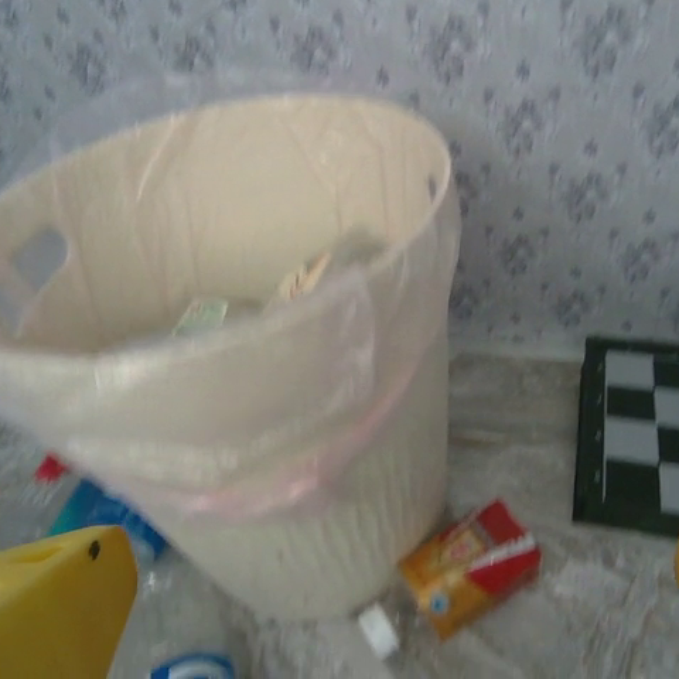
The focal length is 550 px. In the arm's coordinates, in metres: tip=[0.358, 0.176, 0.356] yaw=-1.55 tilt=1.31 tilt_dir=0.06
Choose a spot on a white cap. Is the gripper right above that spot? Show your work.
White cap: at (376, 628)
Spot straight below the gripper: below the image
Error right in the image ≈ -0.056 m
Error up in the image ≈ 0.105 m
Image right, in the arm's axes = (cos(yaw), sin(yaw)) = (cos(-1.55), sin(-1.55)) = (0.021, -1.000)
Image up, in the arm's axes = (-sin(yaw), cos(yaw)) = (1.000, 0.021)
Move = error right · image right + error up · image up = -0.056 · (0.021, -1.000) + 0.105 · (1.000, 0.021) = (0.104, 0.058) m
Target = tip + move = (0.358, 0.176) + (0.104, 0.058) = (0.462, 0.234) m
Length of the move = √(0.104² + 0.058²) = 0.119 m
Lined up (within 0.02 m)? 0.119 ≥ 0.02, so no
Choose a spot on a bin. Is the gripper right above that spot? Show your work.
Bin: at (276, 439)
Spot straight below the gripper: below the image
Error right in the image ≈ -0.064 m
Error up in the image ≈ 0.101 m
Image right, in the arm's axes = (cos(yaw), sin(yaw)) = (cos(-1.55), sin(-1.55)) = (0.021, -1.000)
Image up, in the arm's axes = (-sin(yaw), cos(yaw)) = (1.000, 0.021)
Move = error right · image right + error up · image up = -0.064 · (0.021, -1.000) + 0.101 · (1.000, 0.021) = (0.100, 0.066) m
Target = tip + move = (0.358, 0.176) + (0.100, 0.066) = (0.458, 0.242) m
Length of the move = √(0.100² + 0.066²) = 0.120 m
Lined up (within 0.02 m)? 0.120 ≥ 0.02, so no
